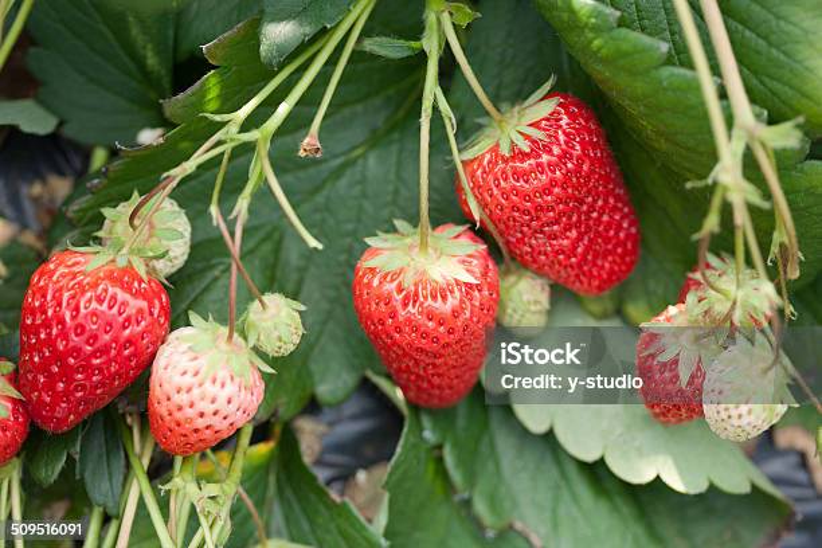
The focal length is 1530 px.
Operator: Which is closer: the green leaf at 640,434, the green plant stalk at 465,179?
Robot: The green plant stalk
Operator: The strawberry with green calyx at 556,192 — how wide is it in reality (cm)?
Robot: About 3.1 centimeters
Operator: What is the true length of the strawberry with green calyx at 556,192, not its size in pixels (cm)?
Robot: About 4.7 centimeters
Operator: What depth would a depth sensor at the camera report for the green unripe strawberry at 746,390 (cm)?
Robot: About 34.3 centimeters
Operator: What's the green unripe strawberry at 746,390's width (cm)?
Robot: About 2.0 centimeters
